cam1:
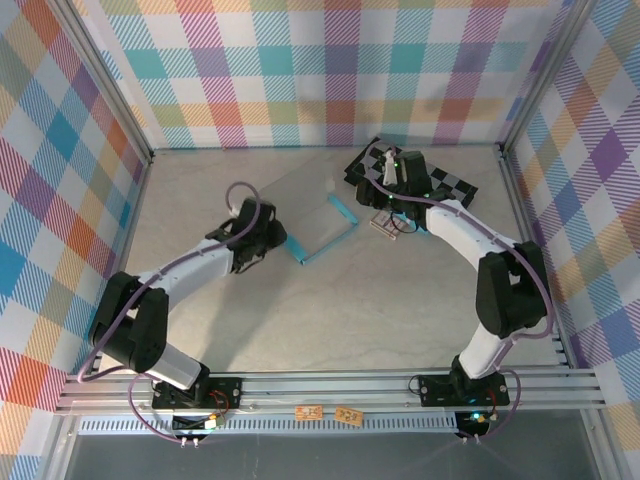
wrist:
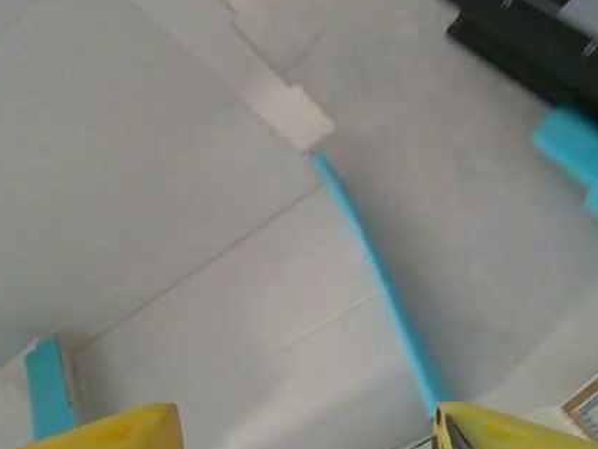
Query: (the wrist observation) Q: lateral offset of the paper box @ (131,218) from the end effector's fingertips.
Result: 8.1 centimeters left
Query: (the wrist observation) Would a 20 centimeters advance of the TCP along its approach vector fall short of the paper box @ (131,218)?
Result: no
